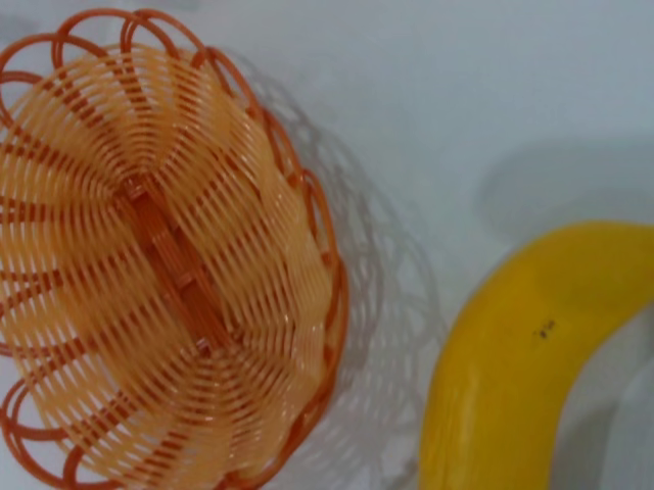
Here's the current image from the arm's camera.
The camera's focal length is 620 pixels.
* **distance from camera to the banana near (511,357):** 17.9 cm
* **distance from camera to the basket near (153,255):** 23.8 cm
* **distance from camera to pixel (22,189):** 24.3 cm
